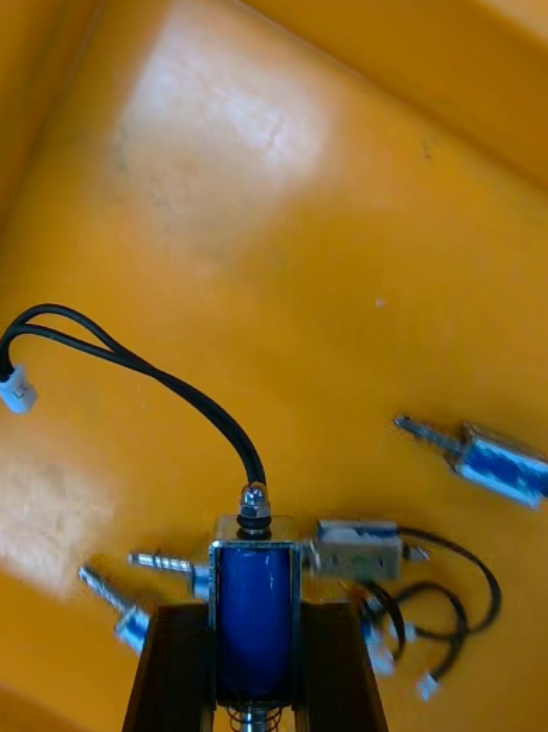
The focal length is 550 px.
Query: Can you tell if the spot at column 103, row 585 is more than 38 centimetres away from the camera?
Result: No.
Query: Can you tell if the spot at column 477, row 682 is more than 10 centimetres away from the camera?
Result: Yes.
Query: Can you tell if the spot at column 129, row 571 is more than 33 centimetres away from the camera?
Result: No.
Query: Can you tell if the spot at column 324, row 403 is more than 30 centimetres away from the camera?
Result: No.
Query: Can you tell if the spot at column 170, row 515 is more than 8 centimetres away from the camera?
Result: Yes.
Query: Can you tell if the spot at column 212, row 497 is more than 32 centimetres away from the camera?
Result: No.
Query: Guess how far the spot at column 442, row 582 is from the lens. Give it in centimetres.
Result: 20.2
